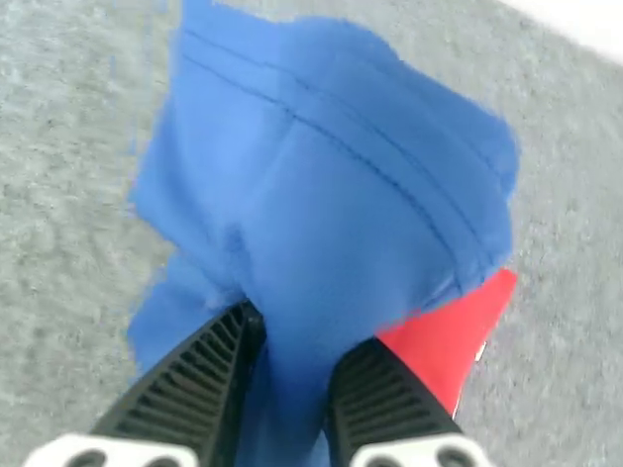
[request] Tell me how far it is between the red shirt at (448, 338) and the spot at (50, 100). In mm, please. Roughly is fine. Leave out the unit.
[reply] 271
[request] From where this photo was taken, how far away is the spot at (52, 247)? In mm, please. Roughly is fine. Leave out the unit.
[reply] 261
[request] Compute the depth of the red shirt at (448, 338) in camera coordinates. In mm, please. Roughly is fine. Leave out the unit.
[reply] 245
[request] In this image, which is closer: the spot at (484, 15) or the grey mat at (52, 145)?
[reply] grey mat at (52, 145)
